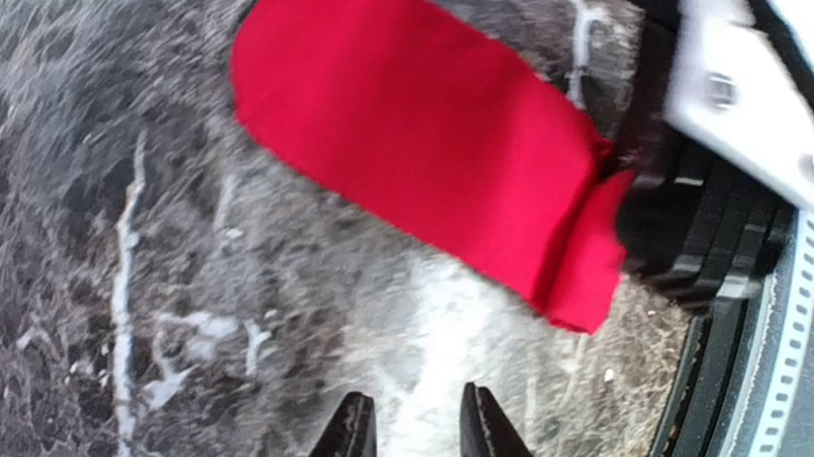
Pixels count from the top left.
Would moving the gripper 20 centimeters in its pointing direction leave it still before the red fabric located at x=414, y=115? no
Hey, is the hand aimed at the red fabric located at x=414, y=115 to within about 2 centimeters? no
